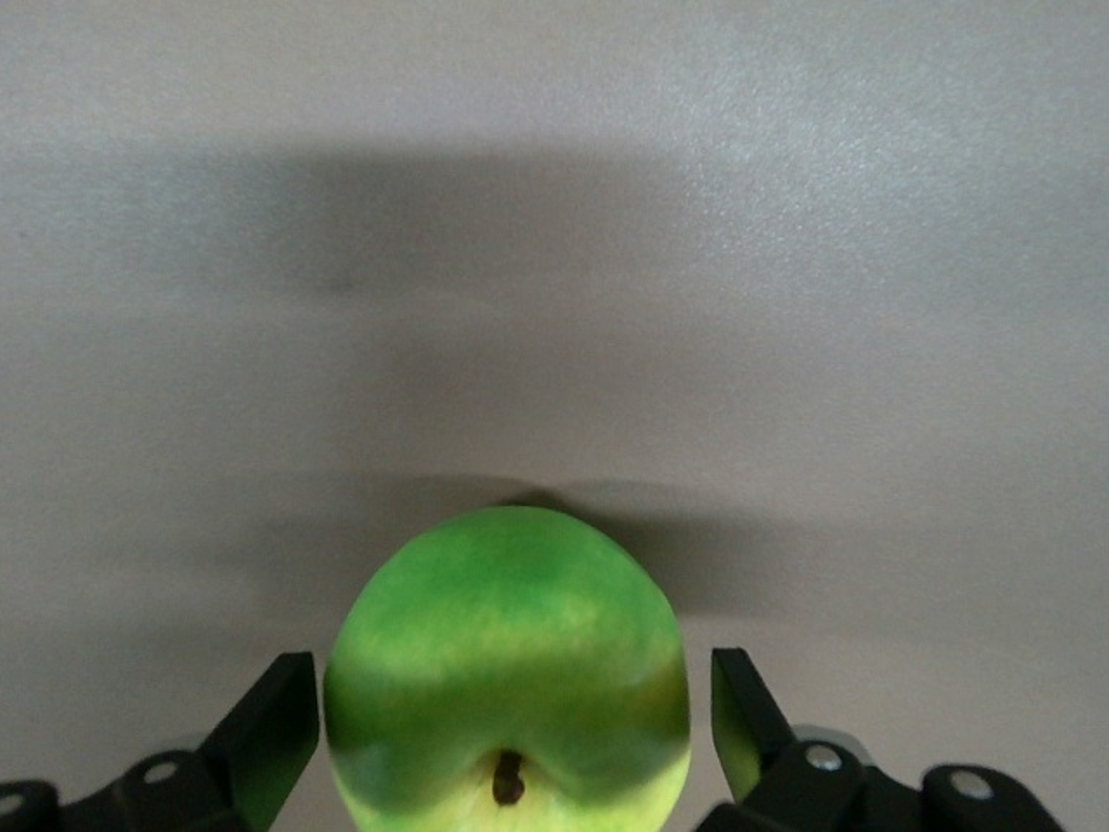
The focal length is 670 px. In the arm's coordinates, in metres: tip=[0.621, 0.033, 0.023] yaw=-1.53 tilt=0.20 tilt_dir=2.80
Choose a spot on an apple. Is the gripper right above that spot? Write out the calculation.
Apple: pixel (506, 692)
Where the gripper would land: (514, 662)
Offset right in the image ≈ 0.004 m
Offset up in the image ≈ 0.023 m (measured parallel to the ground, though from here the point appears below the landing spot)
Image right, in the arm's axes = (cos(yaw), sin(yaw)) = (cos(-1.53), sin(-1.53)) = (0.041, -0.999)
Image up, in the arm's axes = (-sin(yaw), cos(yaw)) = (0.999, 0.041)
Move = offset right · image right + offset up · image up = 0.004 · (0.041, -0.999) + 0.023 · (0.999, 0.041) = (0.023, -0.003) m
Goal = tip + move = (0.621, 0.033) + (0.023, -0.003) = (0.644, 0.030) m
Distance to move = √(0.023² + (-0.003)²) = 0.023 m
Lined up (within 0.02 m)? 0.023 ≥ 0.02, so no
